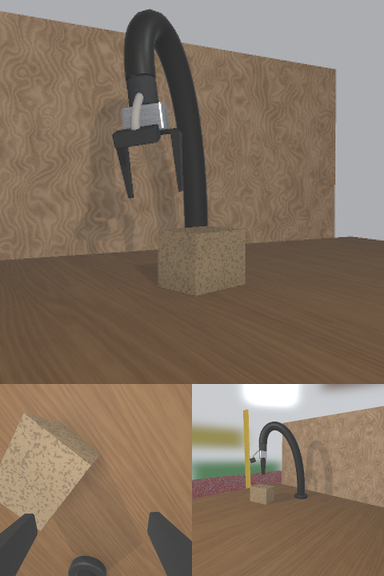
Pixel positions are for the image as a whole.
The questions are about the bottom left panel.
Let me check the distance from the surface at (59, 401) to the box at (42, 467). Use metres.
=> Around 0.13 m.
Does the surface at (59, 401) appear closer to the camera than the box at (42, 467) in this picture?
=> no
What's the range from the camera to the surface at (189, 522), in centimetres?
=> Maybe 24 cm.
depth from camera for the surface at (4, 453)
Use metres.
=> 0.25 m.
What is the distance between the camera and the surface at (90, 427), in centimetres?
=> About 21 cm.
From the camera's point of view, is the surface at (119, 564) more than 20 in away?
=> no
